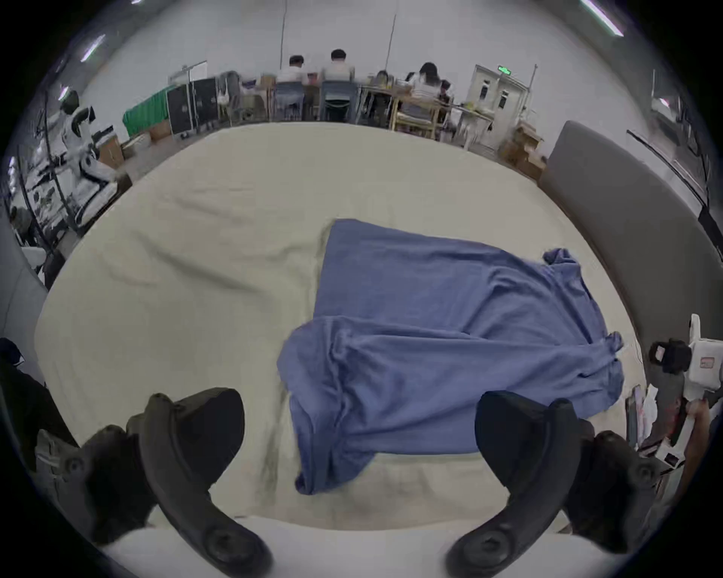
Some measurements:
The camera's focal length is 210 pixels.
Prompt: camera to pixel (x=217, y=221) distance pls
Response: 33.3 centimetres

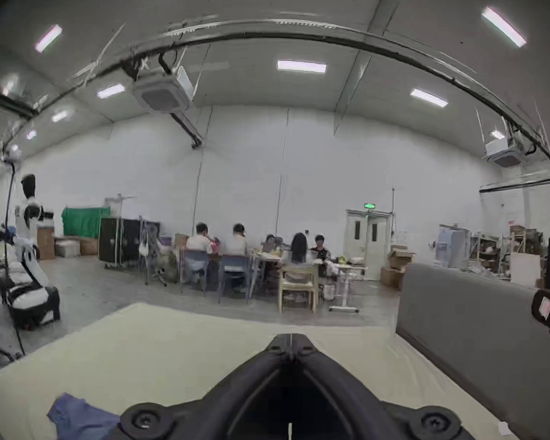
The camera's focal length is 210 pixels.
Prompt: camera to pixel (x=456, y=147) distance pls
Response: 618.7 centimetres

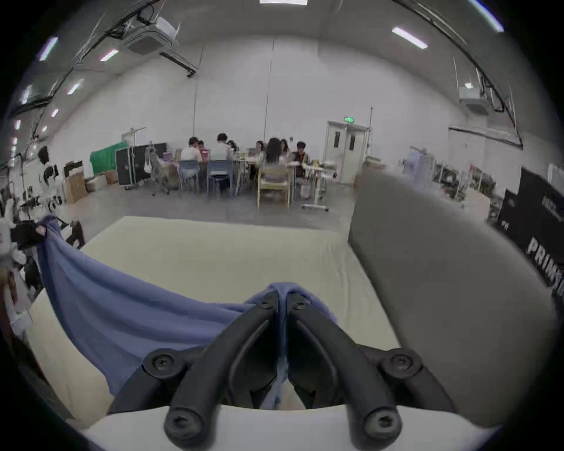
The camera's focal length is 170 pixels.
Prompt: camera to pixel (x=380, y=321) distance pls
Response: 53.4 centimetres

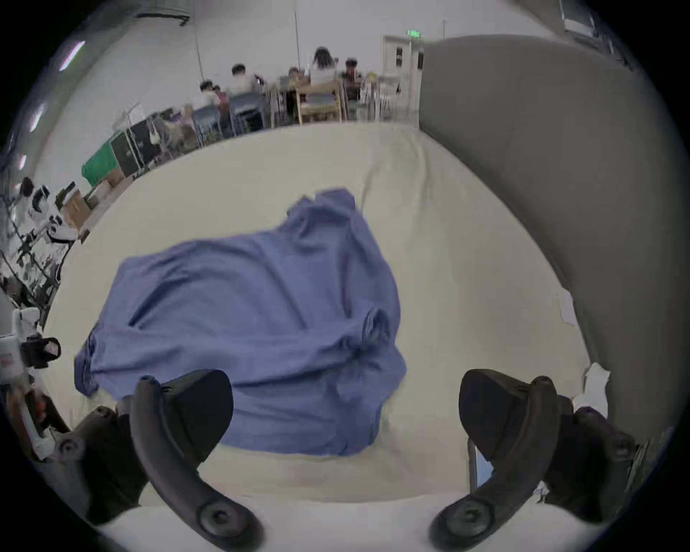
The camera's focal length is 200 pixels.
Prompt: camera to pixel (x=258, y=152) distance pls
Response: 64.0 centimetres

